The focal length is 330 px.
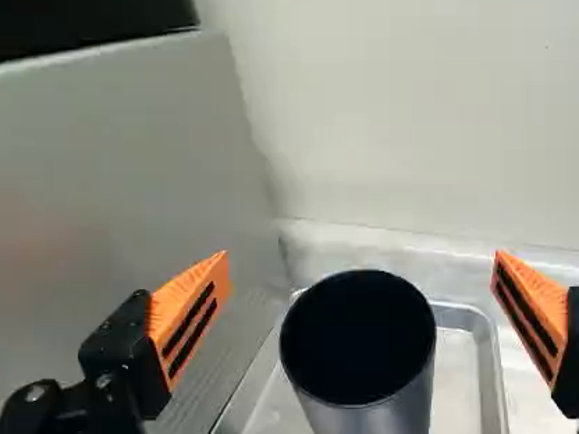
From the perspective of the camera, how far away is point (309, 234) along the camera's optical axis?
1.355 ft

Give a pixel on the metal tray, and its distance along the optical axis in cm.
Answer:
[494,422], 26.2 cm

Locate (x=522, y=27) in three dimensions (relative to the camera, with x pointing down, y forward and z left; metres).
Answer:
(-0.147, 0.215, -0.178)

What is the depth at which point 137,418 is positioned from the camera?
112mm

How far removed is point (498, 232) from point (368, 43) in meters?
0.232

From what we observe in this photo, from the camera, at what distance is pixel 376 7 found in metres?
0.260

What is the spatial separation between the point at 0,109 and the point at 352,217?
1.011 ft

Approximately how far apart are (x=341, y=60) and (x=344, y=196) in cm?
15.1

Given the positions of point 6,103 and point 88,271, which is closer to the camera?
point 6,103

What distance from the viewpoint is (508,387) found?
0.977 feet

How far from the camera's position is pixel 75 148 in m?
0.190

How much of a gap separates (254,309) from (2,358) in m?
0.199

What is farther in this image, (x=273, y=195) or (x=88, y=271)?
(x=273, y=195)

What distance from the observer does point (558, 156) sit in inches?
9.89

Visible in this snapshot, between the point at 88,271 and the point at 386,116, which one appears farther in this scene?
the point at 386,116

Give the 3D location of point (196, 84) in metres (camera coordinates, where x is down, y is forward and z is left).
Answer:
(-0.096, 0.249, 0.065)

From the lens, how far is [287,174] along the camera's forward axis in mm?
407

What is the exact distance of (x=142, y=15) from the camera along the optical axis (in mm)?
222
